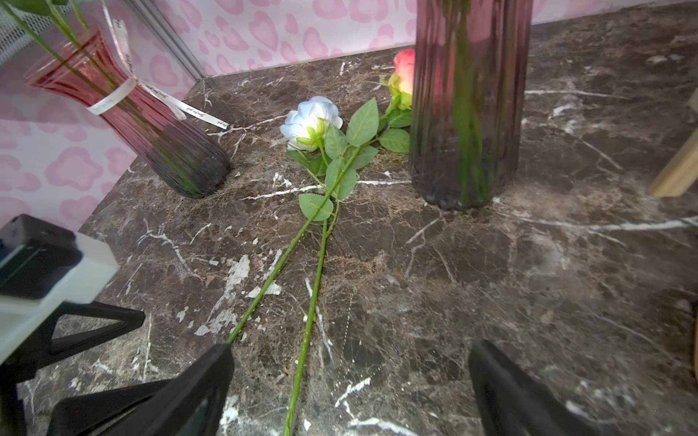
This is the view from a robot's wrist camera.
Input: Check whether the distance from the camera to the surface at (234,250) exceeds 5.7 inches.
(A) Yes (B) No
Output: A
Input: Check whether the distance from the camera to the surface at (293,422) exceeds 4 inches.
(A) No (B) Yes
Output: B
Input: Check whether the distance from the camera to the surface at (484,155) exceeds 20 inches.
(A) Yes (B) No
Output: B
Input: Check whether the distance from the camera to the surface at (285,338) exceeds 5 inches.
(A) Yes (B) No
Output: A
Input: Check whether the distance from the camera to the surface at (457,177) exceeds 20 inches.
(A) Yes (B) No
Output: B
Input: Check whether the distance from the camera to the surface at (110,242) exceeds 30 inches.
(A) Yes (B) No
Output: B
